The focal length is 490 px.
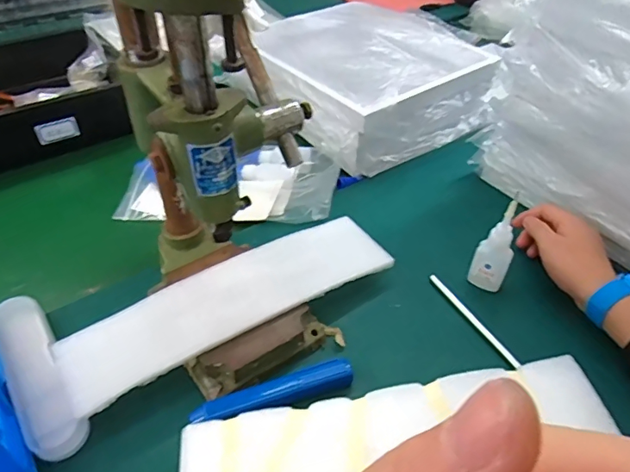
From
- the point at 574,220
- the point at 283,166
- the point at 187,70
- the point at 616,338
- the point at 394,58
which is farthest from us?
the point at 394,58

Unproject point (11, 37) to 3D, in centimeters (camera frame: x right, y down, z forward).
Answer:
(-68.6, -44.9, 109.9)

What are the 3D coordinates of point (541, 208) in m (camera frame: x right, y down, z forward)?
(0.255, -0.031, 0.553)

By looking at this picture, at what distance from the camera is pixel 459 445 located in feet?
0.264

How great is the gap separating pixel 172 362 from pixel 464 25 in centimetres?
95.4

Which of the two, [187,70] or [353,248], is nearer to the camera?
[187,70]

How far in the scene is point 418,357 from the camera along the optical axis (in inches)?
18.54

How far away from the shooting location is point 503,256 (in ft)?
1.648

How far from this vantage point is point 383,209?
62.9 cm

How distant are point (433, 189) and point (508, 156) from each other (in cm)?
10.1

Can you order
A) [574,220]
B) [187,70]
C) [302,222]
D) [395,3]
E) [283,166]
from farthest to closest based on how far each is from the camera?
[395,3] → [283,166] → [302,222] → [574,220] → [187,70]

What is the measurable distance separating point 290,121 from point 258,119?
2.9cm

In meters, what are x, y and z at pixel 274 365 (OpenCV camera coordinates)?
(-0.037, 0.118, 0.445)

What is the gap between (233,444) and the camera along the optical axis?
36.8cm

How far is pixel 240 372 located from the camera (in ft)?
1.422

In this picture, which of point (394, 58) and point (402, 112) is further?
point (394, 58)

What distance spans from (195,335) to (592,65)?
0.452 metres

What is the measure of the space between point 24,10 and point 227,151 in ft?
3.366

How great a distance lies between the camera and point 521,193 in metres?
0.619

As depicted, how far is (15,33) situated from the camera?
109.6 centimetres

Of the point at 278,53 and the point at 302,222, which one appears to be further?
the point at 278,53

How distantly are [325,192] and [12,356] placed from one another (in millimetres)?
371

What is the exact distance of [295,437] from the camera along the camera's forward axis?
367mm
